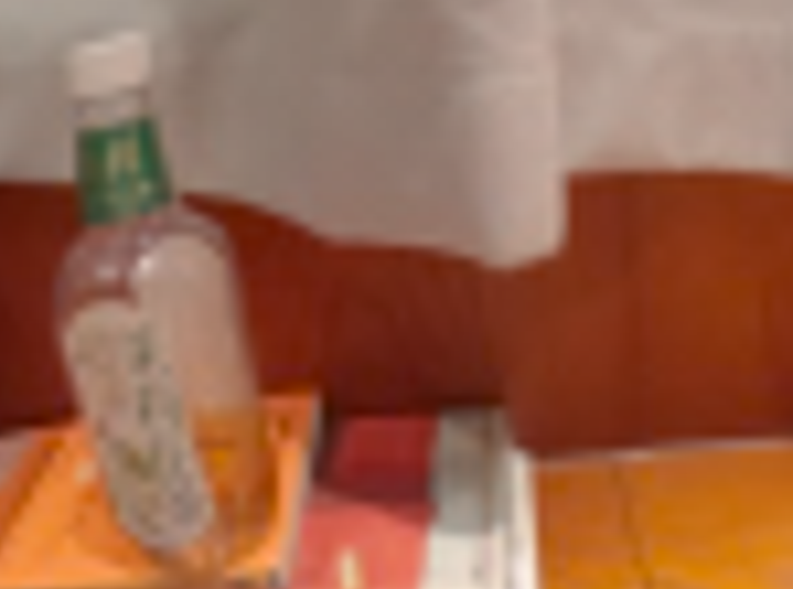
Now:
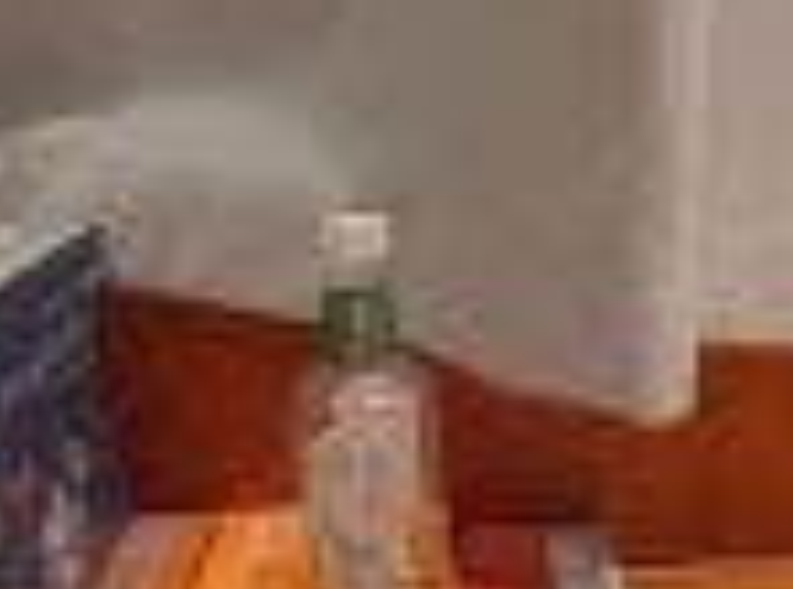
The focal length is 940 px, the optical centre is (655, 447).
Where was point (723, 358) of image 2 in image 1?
[640, 188]
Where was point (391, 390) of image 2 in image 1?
[169, 253]
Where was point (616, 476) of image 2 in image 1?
[521, 345]
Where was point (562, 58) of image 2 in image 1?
out of view
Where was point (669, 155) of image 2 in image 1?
out of view
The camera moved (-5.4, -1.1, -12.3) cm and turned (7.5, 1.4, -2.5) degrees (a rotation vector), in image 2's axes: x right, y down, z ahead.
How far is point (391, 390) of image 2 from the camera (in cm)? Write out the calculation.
Same point in image 1: (169, 253)
Lens distortion: too large to triangulate
Estimated depth ≈ 40.0 cm
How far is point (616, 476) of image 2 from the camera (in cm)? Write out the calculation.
Same point in image 1: (521, 345)
Lens distortion: small
Without the rotation = (521, 345) rotated by (-7.5, -1.4, 2.5) degrees = (500, 462)
Shift in x = 500 − 616 = -116 px
Pixels from centre = 500 − 655 = -155 px
Depth = (focal length × move right − pixels from centre × move ahead) / shift = (940 × (-5.4) − (-155) × (-12.3)) / (-116) = (-5076 − 1906.5) / (-116) = -6982.5 / (-116) = 60.2 cm
